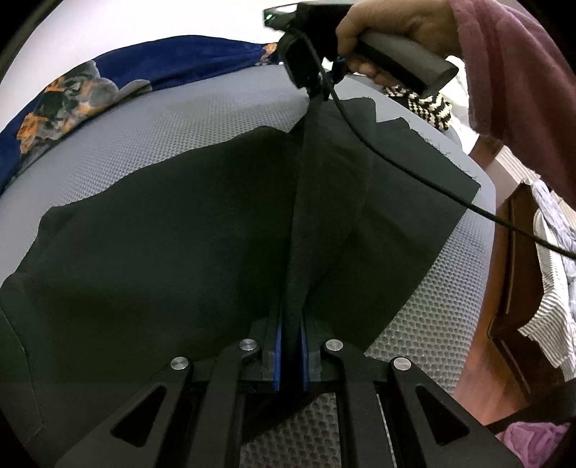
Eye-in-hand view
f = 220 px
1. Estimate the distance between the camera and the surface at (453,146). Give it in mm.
About 347 mm from the camera.
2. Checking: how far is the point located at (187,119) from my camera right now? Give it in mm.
Its depth is about 234 mm.
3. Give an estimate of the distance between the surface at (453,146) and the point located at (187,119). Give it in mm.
I get 501 mm.
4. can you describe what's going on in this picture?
a black piece of fabric is spread over a grey textured surface, with part of it gathered up in the middle. someone in a reddish sleeve is holding a dark gripper-like device with a cable at the top right, and there's a dark blue cloth with an orange and grey patterned patch at the top left.
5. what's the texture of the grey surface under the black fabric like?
it has a fine, bumpy textured weave all over it.
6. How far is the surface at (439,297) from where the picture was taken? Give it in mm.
Estimated at 147 mm.
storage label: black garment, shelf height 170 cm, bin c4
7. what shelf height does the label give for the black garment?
170 cm
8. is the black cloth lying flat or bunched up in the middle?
bunched up in the middle
